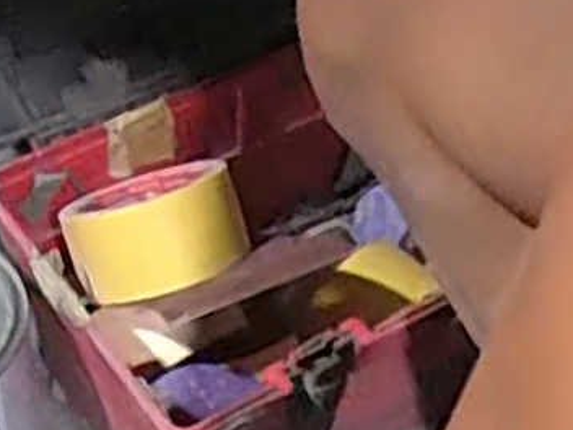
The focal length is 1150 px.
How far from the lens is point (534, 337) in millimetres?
274

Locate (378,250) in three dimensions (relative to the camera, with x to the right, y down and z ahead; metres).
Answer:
(0.052, 0.020, 0.675)

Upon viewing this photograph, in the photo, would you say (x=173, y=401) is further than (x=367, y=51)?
Yes

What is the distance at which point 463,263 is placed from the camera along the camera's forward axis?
452mm

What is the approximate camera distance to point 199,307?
0.552 m

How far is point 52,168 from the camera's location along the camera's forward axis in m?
0.611

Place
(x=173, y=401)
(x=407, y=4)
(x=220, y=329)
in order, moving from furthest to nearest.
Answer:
(x=220, y=329)
(x=173, y=401)
(x=407, y=4)

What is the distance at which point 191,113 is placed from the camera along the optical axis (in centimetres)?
65.5

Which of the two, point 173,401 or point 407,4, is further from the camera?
point 173,401

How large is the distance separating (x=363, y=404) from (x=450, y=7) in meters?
0.324

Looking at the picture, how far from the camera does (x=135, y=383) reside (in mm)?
522

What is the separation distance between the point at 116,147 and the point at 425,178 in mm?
245

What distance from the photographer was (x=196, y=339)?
0.618m

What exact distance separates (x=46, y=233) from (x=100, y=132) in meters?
0.068

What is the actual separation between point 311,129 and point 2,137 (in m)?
0.203

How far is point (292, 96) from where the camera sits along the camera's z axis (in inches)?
27.48

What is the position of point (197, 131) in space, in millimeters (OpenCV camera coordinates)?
(-51, -48, 663)

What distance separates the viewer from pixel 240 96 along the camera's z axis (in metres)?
0.675

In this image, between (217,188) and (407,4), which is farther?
(217,188)

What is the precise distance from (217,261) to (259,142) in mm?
132

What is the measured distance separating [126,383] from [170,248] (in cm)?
7.9

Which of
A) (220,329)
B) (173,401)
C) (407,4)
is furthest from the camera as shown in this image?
(220,329)

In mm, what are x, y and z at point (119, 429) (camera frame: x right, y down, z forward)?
(-84, 109, 578)
